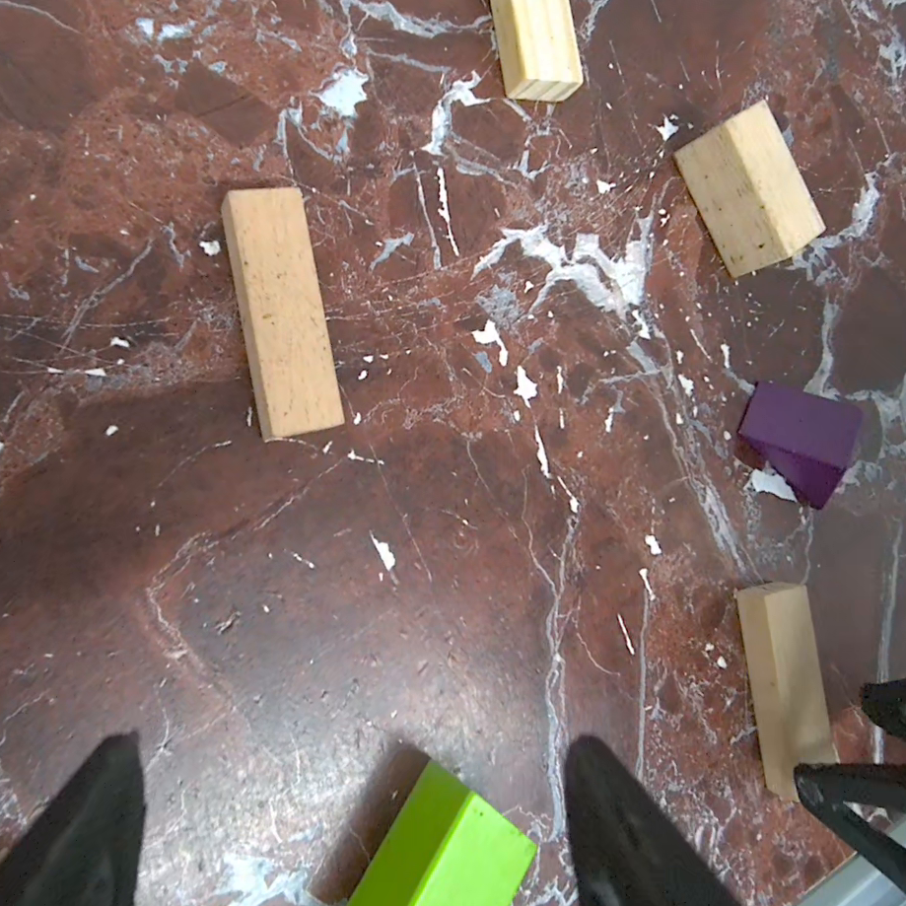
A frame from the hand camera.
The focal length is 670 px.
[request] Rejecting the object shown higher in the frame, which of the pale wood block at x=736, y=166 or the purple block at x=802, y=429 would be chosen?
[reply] the purple block
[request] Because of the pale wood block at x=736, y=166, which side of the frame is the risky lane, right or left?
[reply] right
